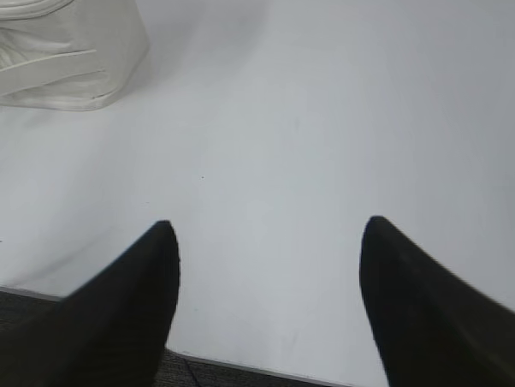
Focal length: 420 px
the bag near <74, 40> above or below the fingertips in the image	above
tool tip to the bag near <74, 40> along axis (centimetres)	27.6
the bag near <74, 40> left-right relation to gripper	left
